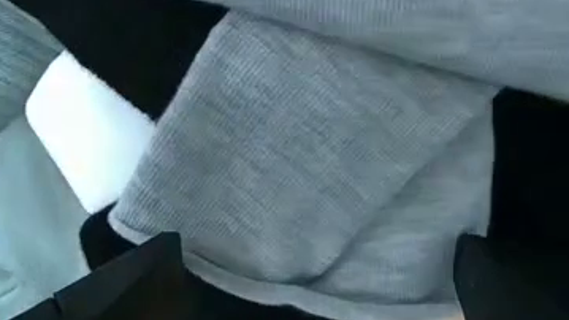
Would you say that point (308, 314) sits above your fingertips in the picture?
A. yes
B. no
B.

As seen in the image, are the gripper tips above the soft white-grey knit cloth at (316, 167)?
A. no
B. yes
A.

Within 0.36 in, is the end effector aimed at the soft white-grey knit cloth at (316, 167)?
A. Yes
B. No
B.

